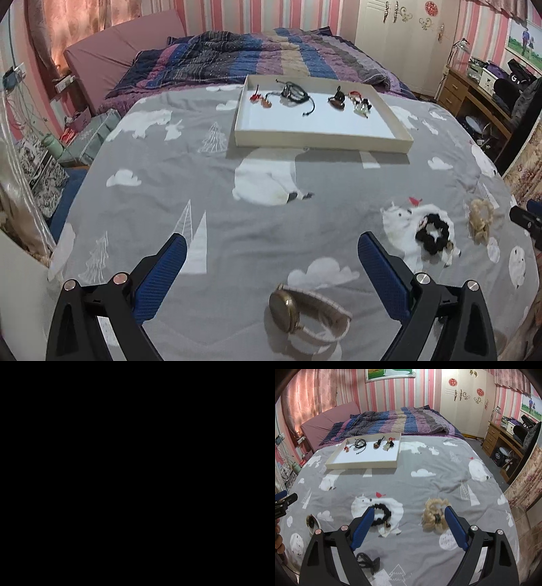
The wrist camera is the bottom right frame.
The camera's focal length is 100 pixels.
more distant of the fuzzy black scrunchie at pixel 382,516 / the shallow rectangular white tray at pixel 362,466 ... The shallow rectangular white tray
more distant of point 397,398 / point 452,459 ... Point 397,398
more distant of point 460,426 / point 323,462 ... Point 460,426
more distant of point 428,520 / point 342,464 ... Point 342,464
